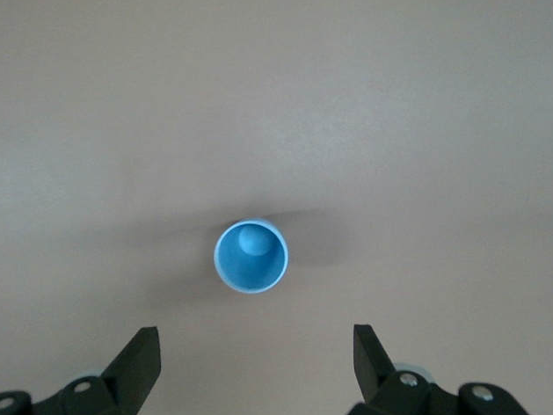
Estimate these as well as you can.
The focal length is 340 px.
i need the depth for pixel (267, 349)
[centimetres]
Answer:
About 48.2 cm from the camera.
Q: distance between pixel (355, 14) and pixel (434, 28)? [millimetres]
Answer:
Looks like 102 mm.
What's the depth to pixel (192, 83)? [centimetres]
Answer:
Estimated at 44.0 cm.
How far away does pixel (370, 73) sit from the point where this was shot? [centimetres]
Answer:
Its depth is about 43.4 cm.
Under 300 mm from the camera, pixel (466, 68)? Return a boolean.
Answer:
False
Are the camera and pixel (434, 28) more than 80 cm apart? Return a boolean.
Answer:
False
